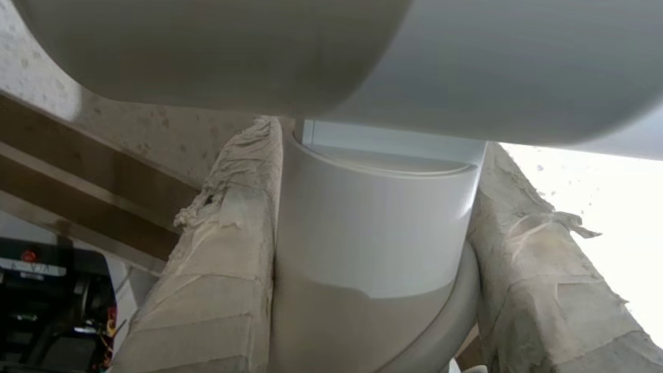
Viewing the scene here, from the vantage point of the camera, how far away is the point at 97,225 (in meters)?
0.707

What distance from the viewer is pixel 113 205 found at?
0.755 meters

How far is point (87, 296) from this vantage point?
1005 mm

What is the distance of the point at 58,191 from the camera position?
2.336 feet

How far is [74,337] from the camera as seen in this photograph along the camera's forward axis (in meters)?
1.077

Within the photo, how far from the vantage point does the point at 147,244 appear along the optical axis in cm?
73.7

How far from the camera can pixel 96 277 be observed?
0.973 meters

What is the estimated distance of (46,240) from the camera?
892 millimetres

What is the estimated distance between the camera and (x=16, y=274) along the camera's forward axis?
924mm
